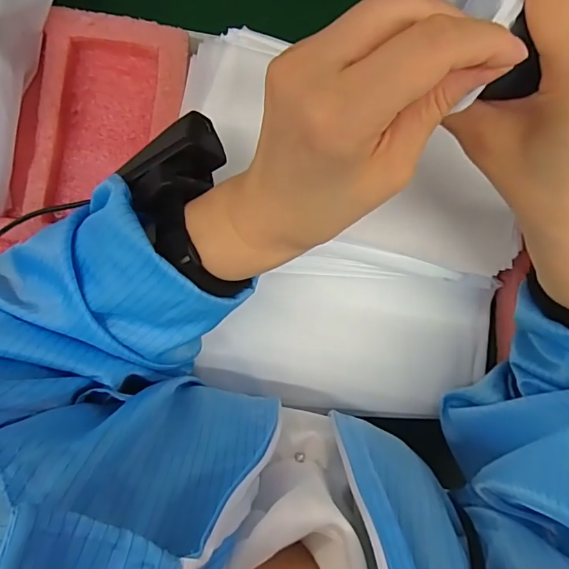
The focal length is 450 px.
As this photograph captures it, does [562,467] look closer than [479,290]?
Yes

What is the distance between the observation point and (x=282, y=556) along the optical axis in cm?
22.3

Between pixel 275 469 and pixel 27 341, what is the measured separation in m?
0.151

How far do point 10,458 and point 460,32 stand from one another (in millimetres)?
221

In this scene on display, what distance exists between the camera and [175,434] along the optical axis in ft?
0.839

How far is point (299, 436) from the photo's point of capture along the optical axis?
27.8 centimetres

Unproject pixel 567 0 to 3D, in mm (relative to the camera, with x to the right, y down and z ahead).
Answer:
(105, -106, 169)

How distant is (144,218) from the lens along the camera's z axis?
0.244 meters

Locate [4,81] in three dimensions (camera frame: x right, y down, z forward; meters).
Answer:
(-0.185, -0.134, 0.274)

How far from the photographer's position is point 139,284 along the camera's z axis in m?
0.228

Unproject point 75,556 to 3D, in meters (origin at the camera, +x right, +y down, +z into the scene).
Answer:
(-0.062, 0.080, 0.137)

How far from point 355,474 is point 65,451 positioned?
14.1 centimetres

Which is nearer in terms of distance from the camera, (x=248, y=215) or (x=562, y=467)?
(x=248, y=215)

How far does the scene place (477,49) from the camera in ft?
0.497

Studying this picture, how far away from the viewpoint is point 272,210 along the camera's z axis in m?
0.202

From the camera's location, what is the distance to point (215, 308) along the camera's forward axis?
242 millimetres

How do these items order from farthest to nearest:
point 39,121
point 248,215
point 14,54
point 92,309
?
point 39,121 → point 14,54 → point 92,309 → point 248,215

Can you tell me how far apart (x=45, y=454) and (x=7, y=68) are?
0.244m

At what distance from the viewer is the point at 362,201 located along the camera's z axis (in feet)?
0.639

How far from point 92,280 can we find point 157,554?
0.139 metres

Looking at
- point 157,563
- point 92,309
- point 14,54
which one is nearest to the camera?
point 157,563

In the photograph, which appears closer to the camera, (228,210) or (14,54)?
(228,210)

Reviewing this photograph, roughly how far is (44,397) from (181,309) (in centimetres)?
7.9
